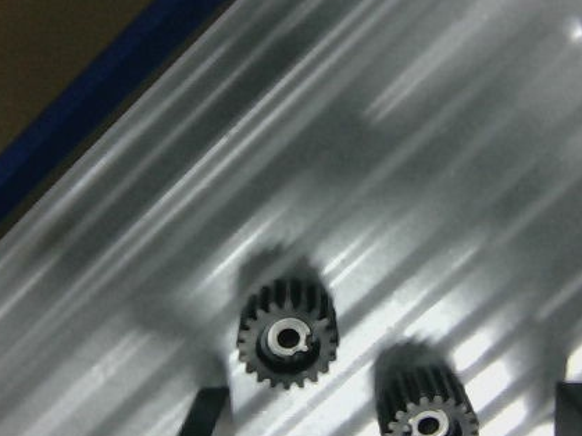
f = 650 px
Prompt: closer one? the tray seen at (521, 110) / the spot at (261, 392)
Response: the tray seen at (521, 110)

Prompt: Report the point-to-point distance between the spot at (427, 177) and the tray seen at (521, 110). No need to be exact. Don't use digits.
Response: twenty-four millimetres

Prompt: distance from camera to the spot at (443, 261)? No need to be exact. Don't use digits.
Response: one hundred forty-two millimetres

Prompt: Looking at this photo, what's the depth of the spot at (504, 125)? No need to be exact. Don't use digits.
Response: one hundred thirty-four millimetres

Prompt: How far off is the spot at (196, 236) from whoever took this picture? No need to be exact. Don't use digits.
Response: one hundred forty-three millimetres

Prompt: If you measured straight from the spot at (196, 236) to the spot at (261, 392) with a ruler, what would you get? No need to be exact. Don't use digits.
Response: forty millimetres

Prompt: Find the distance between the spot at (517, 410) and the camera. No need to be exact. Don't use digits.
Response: one hundred fifty-two millimetres

